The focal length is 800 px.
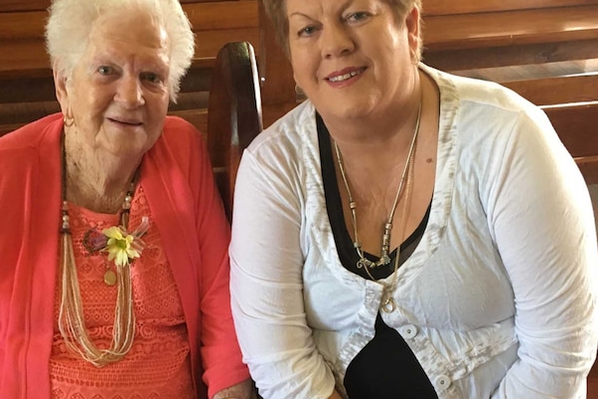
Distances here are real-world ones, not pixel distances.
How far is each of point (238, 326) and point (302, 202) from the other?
0.23 meters

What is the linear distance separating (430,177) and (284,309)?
0.30 meters

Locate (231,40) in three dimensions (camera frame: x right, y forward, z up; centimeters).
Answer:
(-22, 266, 53)

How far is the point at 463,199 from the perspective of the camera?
115 centimetres

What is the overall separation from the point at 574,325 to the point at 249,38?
1787mm

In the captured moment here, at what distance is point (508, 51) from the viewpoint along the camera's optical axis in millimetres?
3162

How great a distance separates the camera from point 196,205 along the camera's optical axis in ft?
4.58

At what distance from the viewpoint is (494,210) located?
1.13 metres

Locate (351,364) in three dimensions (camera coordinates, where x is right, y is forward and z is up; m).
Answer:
(0.08, 1.27, -0.26)

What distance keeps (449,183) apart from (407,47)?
0.68 ft

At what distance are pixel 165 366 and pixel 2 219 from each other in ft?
1.21

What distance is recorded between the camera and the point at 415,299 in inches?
46.7

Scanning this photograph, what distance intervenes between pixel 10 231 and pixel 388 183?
2.01 ft

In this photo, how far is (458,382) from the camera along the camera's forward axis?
48.5 inches

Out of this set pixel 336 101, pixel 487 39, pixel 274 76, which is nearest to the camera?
pixel 336 101

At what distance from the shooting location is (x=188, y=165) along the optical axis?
1.41 m

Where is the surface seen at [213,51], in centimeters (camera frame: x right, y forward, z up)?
(-29, 265, 49)

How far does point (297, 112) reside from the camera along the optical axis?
1.30 meters

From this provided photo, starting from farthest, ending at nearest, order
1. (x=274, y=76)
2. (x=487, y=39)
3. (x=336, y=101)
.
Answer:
1. (x=487, y=39)
2. (x=274, y=76)
3. (x=336, y=101)

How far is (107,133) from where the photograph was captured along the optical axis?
4.20ft

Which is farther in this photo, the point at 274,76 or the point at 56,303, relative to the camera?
the point at 274,76

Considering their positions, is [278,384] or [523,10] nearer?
[278,384]

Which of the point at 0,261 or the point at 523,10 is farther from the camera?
the point at 523,10
